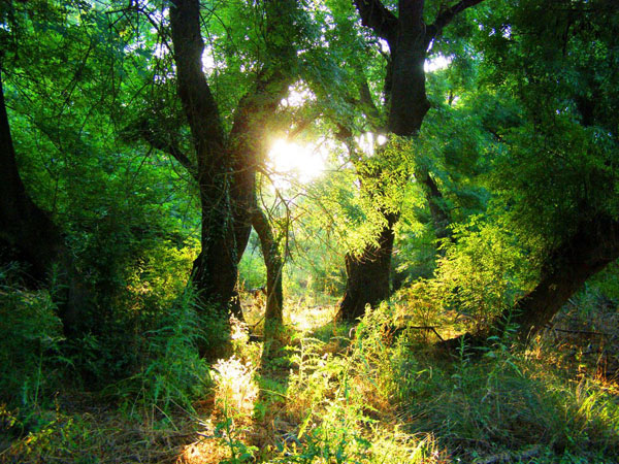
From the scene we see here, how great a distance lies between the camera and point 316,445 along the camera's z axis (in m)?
2.50

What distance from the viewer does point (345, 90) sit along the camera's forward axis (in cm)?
567

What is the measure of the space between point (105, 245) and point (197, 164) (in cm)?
164

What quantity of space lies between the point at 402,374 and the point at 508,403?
0.94 m

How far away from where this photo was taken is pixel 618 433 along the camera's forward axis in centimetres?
313

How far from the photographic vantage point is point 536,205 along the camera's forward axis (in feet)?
17.4

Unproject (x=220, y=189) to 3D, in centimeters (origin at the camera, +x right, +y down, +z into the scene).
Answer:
(-111, -53, 506)

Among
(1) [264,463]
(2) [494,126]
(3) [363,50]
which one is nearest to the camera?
(1) [264,463]

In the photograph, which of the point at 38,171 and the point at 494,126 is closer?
the point at 38,171

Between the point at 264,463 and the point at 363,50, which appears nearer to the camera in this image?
the point at 264,463

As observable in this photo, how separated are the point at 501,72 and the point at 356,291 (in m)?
4.33

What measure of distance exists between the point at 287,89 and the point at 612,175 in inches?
161

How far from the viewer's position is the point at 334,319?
7.65 meters

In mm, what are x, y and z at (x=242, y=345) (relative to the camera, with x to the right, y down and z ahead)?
(-804, 1377, 4918)

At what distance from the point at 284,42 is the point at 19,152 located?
13.8 feet

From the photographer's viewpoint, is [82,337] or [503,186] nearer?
[82,337]

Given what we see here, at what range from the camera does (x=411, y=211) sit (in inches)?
287

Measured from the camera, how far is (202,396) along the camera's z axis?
11.7 ft

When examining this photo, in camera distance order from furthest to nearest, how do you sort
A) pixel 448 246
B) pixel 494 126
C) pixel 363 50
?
pixel 494 126
pixel 363 50
pixel 448 246

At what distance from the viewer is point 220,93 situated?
5598 mm

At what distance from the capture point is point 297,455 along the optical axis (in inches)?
92.3

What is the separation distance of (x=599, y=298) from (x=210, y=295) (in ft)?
26.2

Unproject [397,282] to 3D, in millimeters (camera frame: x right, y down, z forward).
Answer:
(3368, 1910, 15539)
